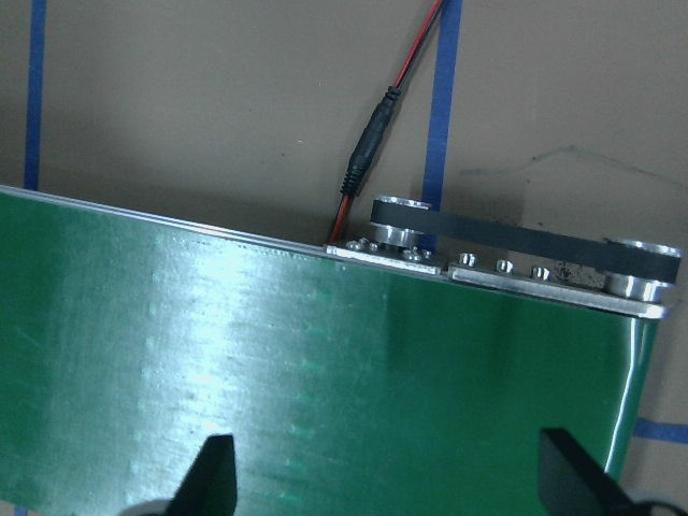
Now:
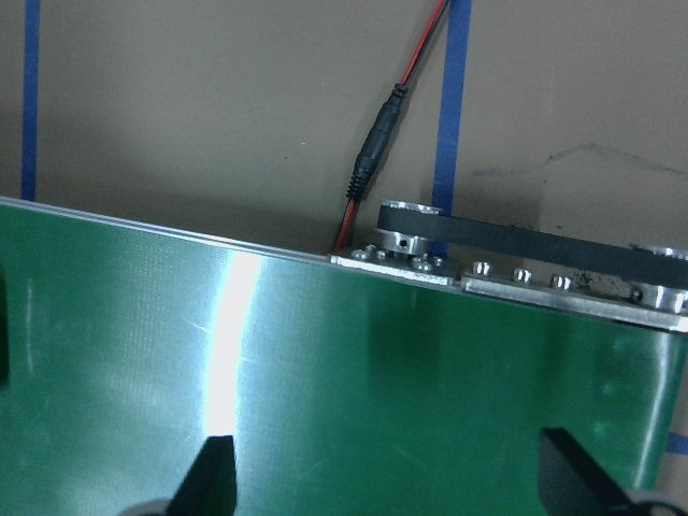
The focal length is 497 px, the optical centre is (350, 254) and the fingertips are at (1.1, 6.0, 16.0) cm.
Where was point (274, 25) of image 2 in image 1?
[273, 27]
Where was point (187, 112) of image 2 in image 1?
[188, 109]
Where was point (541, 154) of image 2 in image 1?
[524, 155]
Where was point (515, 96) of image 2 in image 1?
[500, 100]
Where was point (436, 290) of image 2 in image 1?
[425, 280]
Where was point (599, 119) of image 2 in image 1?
[578, 124]
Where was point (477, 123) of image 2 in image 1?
[465, 125]
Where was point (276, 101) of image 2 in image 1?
[275, 100]
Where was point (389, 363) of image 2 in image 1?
[381, 349]
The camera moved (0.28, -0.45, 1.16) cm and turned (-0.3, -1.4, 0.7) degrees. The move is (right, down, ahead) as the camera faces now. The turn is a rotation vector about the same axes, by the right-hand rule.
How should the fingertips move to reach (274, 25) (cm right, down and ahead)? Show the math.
Match in image 1: (273, 27)
Lens distortion: small
Corrected for the turn = (273, 27) rotated by (0.3, 1.4, -0.7) degrees = (282, 26)
Parallax in x = 282 - 274 = 8 px, too small to triangulate
Depth by eye ~ 25.7 cm
Right of the camera = (x - centre x) * depth / focal length = (274 - 350) * 25.7 / 497 = -3.9 cm
Down from the camera = (y - centre y) * depth / focal length = (25 - 254) * 25.7 / 497 = -11.8 cm
Offset = (right, down, depth) - fingertips = (-3.9, -11.8, 25.7) - (1.1, 6.0, 16.0) = (-5.0, -17.8, 9.7) cm
Would closing now pinch that exact spot? no
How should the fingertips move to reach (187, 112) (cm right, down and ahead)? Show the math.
Match in image 1: (188, 109)
Lens distortion: small
Corrected for the turn = (188, 109) rotated by (0.3, 1.4, -0.7) degrees = (199, 109)
Parallax in x = 199 - 187 = 12 px
Pixels from centre = 199 - 350 = -151 px
Depth = (focal length * move right - pixels from centre * move ahead) / parallax = (497 * 0.28 - (-151) * 1.16) / 12 = (139.16 - (-175.16)) / 12 = 314.32 / 12 = 26.2 cm
Right of the camera = (x - centre x) * depth / focal length = (187 - 350) * 26.2 / 497 = -8.6 cm
Down from the camera = (y - centre y) * depth / focal length = (112 - 254) * 26.2 / 497 = -7.5 cm
Offset = (right, down, depth) - fingertips = (-8.6, -7.5, 26.2) - (1.1, 6.0, 16.0) = (-9.7, -13.5, 10.2) cm
Would closing now pinch that exact spot? no
